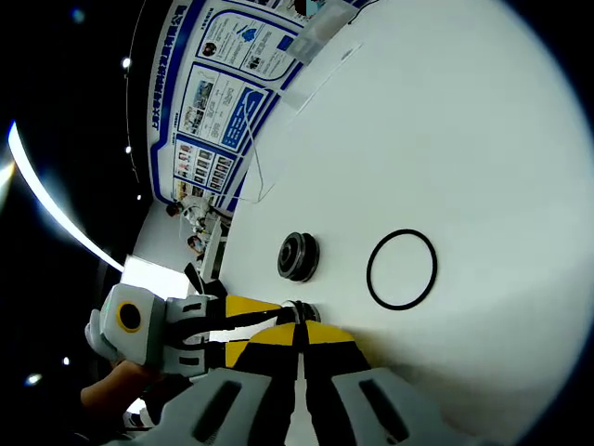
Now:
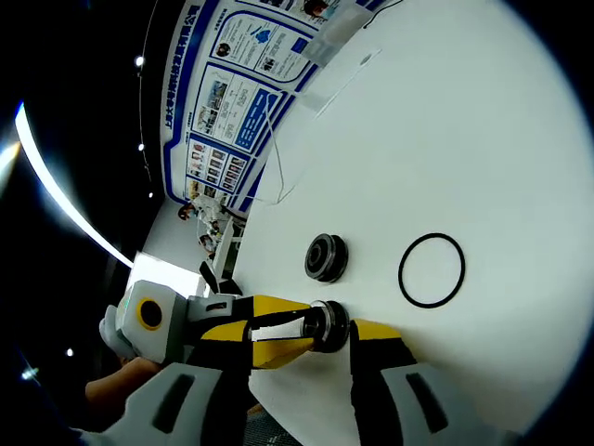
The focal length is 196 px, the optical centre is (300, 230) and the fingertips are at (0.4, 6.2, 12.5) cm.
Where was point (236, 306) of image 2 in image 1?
[209, 306]
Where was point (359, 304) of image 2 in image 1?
[329, 304]
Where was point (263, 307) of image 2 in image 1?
[234, 307]
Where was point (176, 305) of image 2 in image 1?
[155, 307]
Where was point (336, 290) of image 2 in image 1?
[307, 289]
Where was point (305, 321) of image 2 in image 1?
[277, 321]
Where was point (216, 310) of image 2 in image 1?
[192, 311]
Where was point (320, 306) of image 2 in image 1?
[291, 306]
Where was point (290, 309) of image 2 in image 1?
[261, 310]
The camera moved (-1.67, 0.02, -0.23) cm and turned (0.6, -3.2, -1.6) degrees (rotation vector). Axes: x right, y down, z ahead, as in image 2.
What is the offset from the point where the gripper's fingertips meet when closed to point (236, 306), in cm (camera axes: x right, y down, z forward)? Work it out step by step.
In image 1: (209, 306)
Lens distortion: too large to triangulate
Estimated depth ≈ 15.6 cm
Right of the camera ≈ -5.6 cm
Down from the camera ≈ 6.7 cm
Offset = (right, down, depth) - fingertips = (-5.6, 6.7, 15.6) - (0.4, 6.2, 12.5) = (-6.0, 0.5, 3.1) cm
Between the fingers? no
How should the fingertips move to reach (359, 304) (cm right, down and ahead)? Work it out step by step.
In image 1: (329, 304)
Lens distortion: too large to triangulate
Estimated depth ≈ 13.1 cm
Right of the camera ≈ 4.3 cm
Down from the camera ≈ 5.4 cm
Offset = (right, down, depth) - fingertips = (4.3, 5.4, 13.1) - (0.4, 6.2, 12.5) = (3.9, -0.8, 0.6) cm
Between the fingers? maybe
